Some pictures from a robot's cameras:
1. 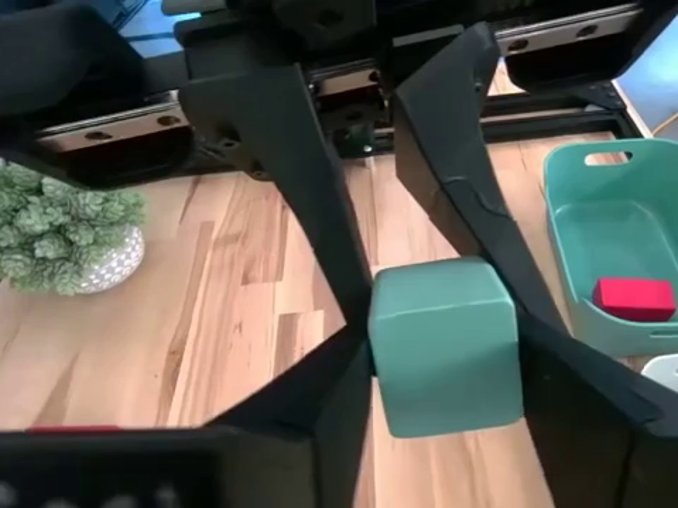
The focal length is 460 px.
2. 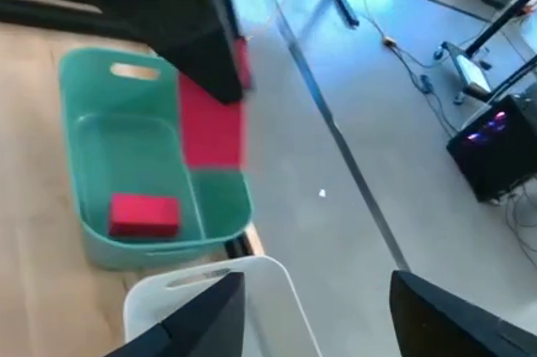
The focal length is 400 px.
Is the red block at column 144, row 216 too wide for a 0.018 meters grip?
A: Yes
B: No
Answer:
A
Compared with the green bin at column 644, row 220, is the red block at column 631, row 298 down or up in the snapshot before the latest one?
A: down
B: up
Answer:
A
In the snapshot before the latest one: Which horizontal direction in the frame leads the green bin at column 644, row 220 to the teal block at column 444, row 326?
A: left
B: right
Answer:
A
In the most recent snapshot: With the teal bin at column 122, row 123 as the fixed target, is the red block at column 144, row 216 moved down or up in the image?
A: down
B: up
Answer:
B
